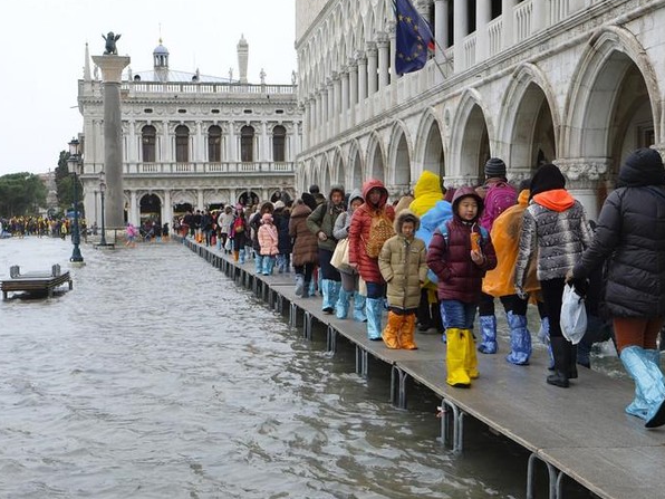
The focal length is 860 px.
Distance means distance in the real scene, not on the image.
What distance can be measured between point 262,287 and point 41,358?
7.44 metres

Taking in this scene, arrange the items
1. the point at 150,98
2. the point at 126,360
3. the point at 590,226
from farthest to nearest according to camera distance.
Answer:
1. the point at 150,98
2. the point at 126,360
3. the point at 590,226

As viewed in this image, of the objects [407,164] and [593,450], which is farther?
[407,164]

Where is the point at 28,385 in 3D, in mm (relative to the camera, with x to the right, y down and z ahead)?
(-3319, 1487, 9272)

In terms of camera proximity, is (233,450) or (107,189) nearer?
(233,450)

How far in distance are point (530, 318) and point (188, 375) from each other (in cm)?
660

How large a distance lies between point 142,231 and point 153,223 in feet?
6.08

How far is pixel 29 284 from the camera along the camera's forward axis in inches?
697

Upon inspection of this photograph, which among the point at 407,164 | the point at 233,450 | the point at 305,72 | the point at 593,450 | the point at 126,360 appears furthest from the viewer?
the point at 305,72

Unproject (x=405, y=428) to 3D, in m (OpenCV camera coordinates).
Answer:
(0.63, 1.55, 7.55)

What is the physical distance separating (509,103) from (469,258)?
9604 mm

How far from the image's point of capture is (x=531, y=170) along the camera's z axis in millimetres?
17252

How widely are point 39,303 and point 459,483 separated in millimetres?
13044

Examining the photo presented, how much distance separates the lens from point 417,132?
22772mm

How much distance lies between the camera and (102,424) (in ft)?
25.2

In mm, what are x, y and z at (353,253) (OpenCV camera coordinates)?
(238, 51, 10002)

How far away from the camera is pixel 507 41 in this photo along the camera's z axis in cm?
1669

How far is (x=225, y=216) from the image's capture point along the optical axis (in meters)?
29.2

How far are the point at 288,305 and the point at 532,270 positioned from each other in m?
8.33

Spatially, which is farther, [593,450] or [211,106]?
[211,106]

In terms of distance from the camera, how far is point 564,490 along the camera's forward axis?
5.88 m

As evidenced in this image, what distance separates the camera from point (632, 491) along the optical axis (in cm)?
465

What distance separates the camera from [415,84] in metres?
23.1
